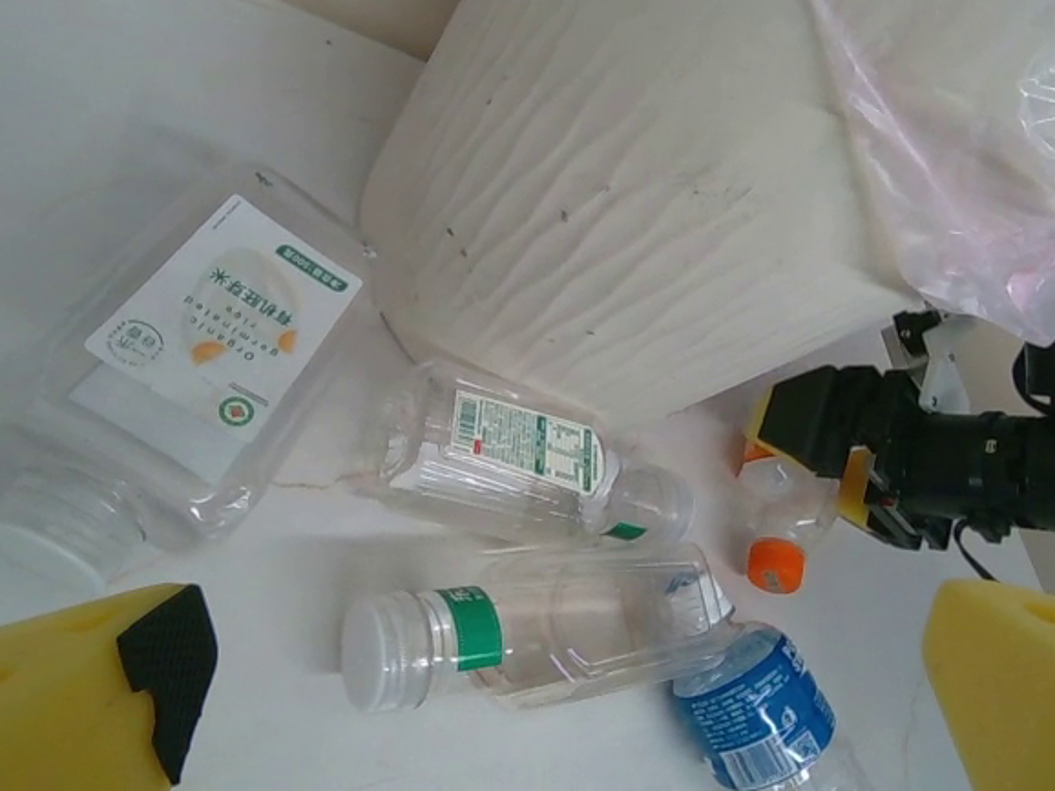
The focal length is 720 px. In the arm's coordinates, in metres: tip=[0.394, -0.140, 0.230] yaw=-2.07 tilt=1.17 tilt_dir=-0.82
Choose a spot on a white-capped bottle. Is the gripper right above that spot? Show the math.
White-capped bottle: at (555, 625)
Spot straight below the gripper: (189, 758)
Error right in the image ~ 0.145 m
Error up in the image ~ 0.063 m
Image right, in the arm's axes = (cos(yaw), sin(yaw)) = (cos(-2.07), sin(-2.07)) = (-0.479, -0.878)
Image up, in the arm's axes = (-sin(yaw), cos(yaw)) = (0.878, -0.479)
Move = error right * image right + error up * image up = 0.145 * (-0.479, -0.878) + 0.063 * (0.878, -0.479) = (-0.014, -0.157) m
Target = tip + move = (0.394, -0.140) + (-0.014, -0.157) = (0.380, -0.297) m
Distance to move = sqrt((-0.014)**2 + (-0.157)**2) = 0.158 m
Lined up (within 0.02 m)? 0.158 >= 0.02, so no
